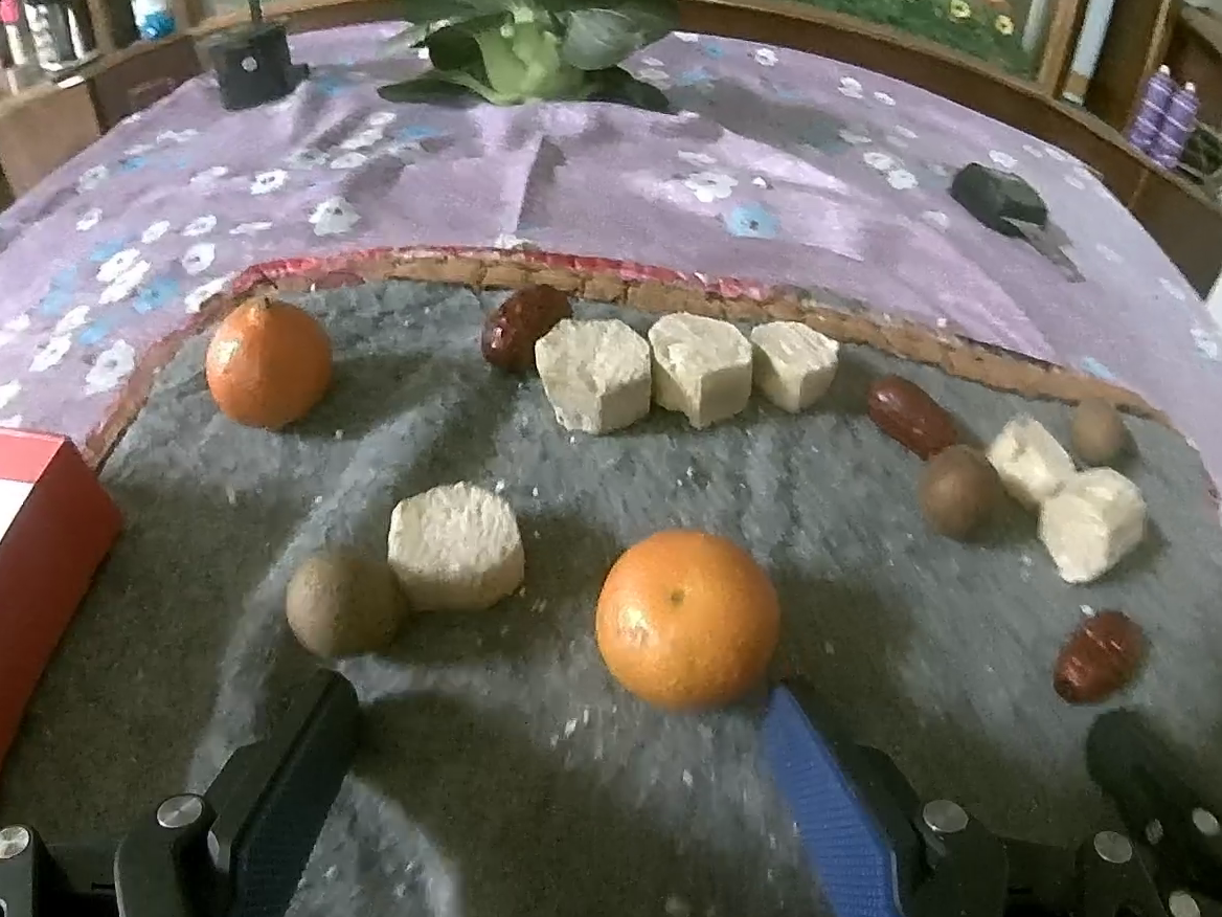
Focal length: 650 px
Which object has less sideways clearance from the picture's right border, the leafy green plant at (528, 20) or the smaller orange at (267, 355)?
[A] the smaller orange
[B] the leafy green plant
B

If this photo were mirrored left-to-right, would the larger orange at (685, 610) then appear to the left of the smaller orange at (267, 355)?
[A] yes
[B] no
A

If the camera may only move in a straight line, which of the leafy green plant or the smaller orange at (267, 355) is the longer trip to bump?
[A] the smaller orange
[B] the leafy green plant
B

